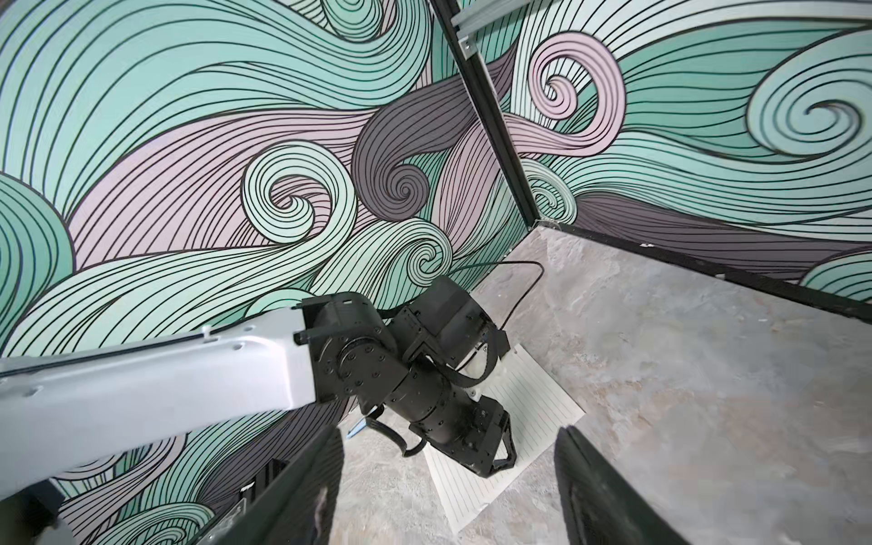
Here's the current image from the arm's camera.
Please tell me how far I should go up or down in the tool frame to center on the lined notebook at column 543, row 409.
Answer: 25.5 centimetres down.
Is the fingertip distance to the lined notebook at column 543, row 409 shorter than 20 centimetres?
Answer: No.
